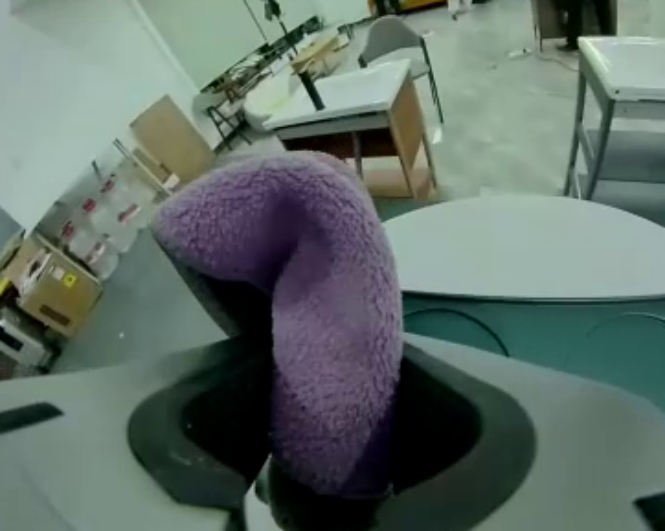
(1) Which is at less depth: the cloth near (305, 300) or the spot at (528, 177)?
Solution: the cloth near (305, 300)
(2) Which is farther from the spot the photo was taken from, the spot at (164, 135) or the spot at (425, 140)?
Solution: the spot at (164, 135)
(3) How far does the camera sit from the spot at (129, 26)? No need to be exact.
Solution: 6 feet
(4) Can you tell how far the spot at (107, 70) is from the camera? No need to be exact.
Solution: 6 feet
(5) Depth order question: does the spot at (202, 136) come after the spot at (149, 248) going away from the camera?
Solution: yes
